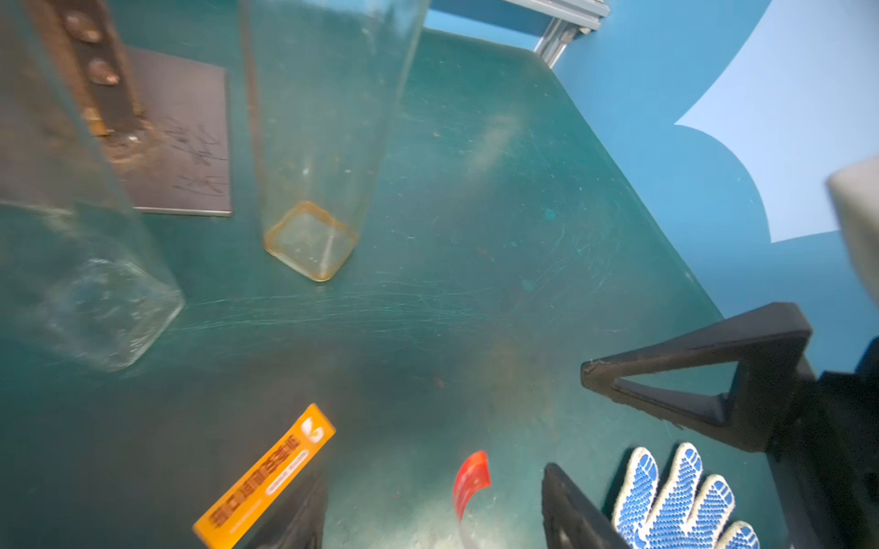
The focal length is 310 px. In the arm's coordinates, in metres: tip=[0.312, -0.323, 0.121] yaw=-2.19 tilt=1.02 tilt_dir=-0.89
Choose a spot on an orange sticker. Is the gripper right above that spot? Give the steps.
Orange sticker: pixel (257, 488)
Where the gripper would land: (359, 474)
Gap right in the image ≈ -0.052 m
Gap up in the image ≈ -0.006 m
Image right, in the arm's axes = (cos(yaw), sin(yaw)) = (cos(-2.19), sin(-2.19)) = (-0.580, -0.814)
Image up, in the arm's axes = (-sin(yaw), cos(yaw)) = (0.814, -0.580)
Move = gap right × image right + gap up × image up = -0.052 × (-0.580, -0.814) + (-0.006) × (0.814, -0.580) = (0.025, 0.046) m
Target = tip + move = (0.312, -0.323) + (0.025, 0.046) = (0.337, -0.277) m
Distance to move = √(0.025² + 0.046²) = 0.052 m
Lined up (within 0.02 m)? 0.052 ≥ 0.02, so no
